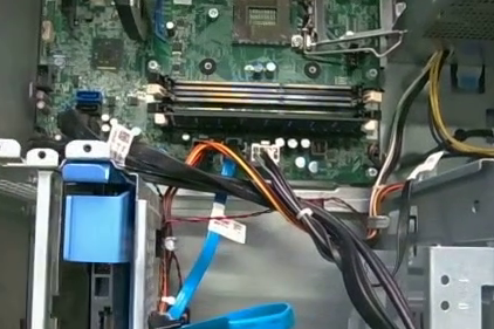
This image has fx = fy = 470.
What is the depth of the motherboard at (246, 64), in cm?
33.7
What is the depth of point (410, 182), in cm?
26.6
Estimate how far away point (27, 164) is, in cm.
18.6
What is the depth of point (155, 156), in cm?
25.9
